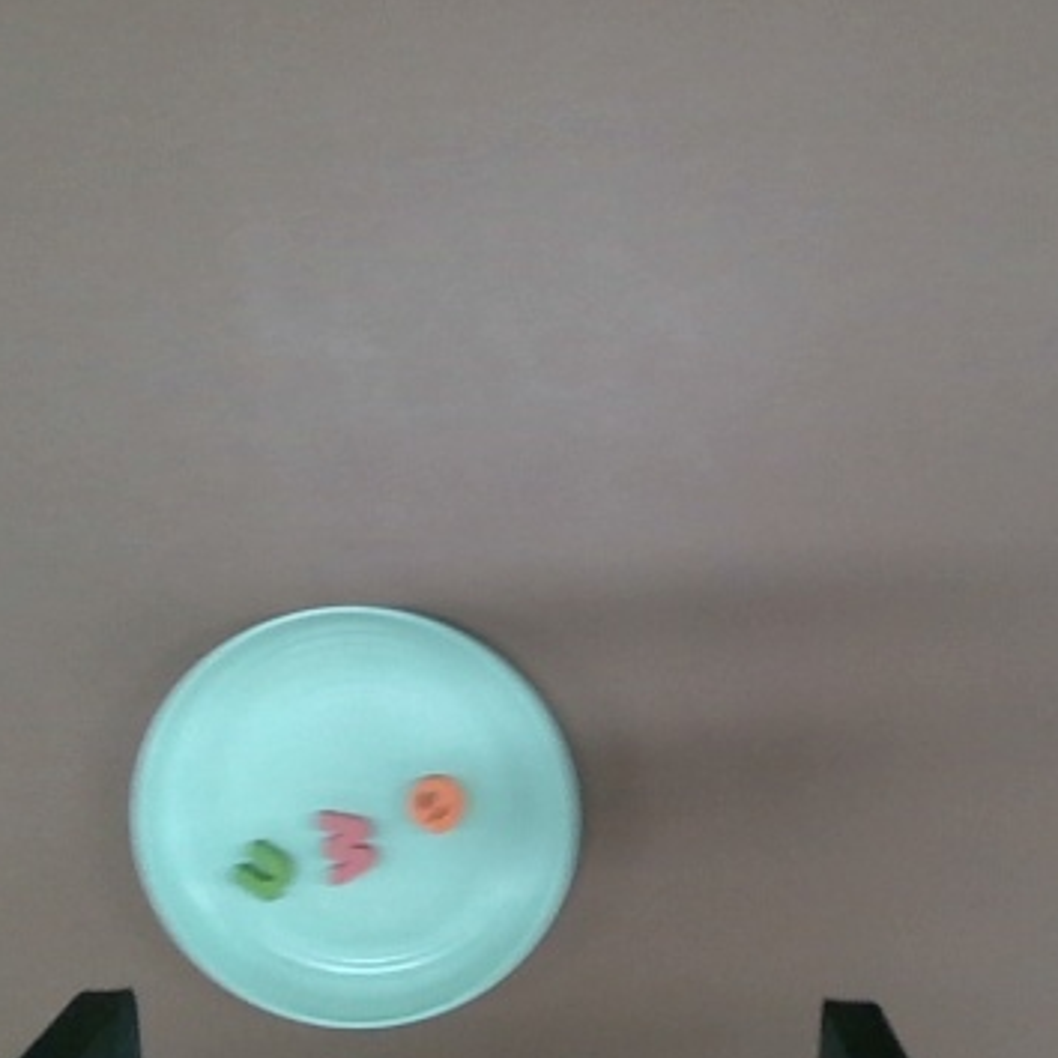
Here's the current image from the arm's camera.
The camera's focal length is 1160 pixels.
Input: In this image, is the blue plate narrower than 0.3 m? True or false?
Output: true
